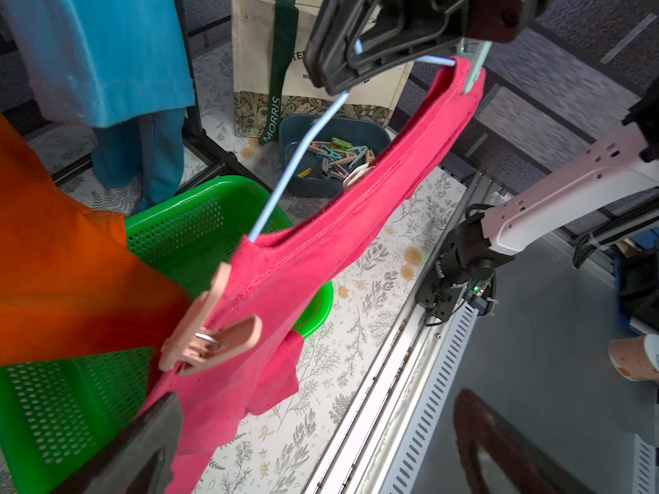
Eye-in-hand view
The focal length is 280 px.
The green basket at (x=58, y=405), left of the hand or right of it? Easy: left.
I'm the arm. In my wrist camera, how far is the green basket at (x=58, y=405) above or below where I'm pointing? Just 0.215 m down.
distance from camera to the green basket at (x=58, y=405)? About 0.324 m from the camera.
